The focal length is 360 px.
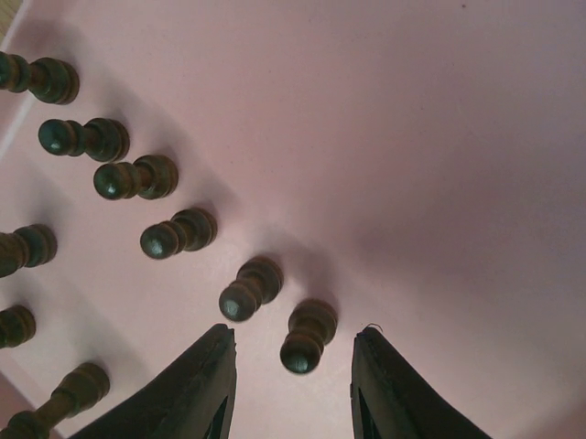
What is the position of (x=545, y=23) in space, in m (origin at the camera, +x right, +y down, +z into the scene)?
(0.067, -0.052, 0.095)

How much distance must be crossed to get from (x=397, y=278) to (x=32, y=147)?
147 mm

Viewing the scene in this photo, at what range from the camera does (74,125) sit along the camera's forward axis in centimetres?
11.2

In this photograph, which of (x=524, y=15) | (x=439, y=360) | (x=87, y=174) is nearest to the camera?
(x=524, y=15)

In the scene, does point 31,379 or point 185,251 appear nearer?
point 185,251

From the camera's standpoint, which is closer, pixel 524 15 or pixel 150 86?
pixel 524 15

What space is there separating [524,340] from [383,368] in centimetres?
6.7

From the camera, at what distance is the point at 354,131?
0.111m

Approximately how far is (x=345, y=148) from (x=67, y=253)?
0.119 m

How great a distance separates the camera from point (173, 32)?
11.9 centimetres

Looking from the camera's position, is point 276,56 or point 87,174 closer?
point 276,56

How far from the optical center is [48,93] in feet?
0.403

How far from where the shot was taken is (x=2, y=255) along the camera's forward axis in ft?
0.409

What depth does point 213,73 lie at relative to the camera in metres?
0.118

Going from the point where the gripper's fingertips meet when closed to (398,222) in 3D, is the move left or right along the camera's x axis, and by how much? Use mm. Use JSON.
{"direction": "right", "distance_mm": 32}

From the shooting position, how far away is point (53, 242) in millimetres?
144

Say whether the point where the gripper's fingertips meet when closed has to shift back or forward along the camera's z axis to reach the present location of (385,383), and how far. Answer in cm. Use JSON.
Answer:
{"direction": "back", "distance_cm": 3.0}

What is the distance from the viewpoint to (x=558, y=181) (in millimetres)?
100

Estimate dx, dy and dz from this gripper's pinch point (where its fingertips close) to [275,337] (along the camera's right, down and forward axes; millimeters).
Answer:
(-8, 9, 34)

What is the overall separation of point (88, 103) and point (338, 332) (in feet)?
0.402

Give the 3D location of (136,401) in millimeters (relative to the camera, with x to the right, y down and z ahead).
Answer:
(-25, 30, 57)

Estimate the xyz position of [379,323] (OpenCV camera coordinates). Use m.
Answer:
(0.029, 0.035, 0.119)

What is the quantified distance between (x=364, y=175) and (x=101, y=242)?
104 mm

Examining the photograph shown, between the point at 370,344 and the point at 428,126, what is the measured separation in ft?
0.214

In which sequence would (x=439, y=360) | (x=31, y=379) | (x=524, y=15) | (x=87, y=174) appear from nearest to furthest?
1. (x=524, y=15)
2. (x=439, y=360)
3. (x=87, y=174)
4. (x=31, y=379)

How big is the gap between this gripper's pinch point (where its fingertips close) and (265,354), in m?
0.041

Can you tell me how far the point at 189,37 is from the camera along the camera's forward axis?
11.8 centimetres
